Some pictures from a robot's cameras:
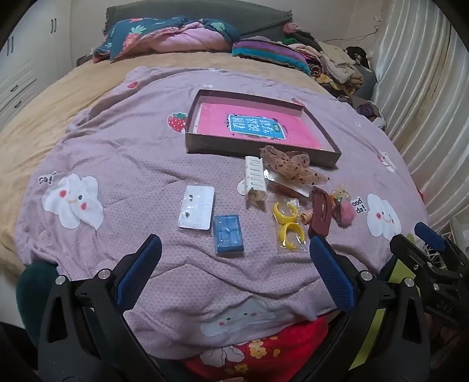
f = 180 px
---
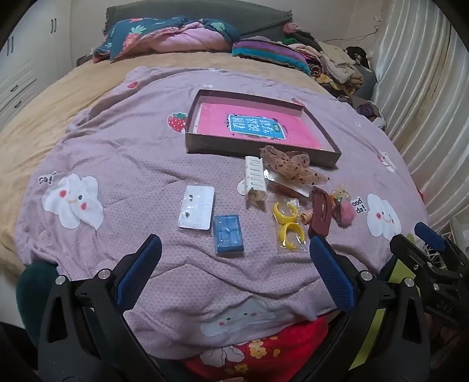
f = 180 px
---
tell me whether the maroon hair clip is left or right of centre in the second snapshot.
right
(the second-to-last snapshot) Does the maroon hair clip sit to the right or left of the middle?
right
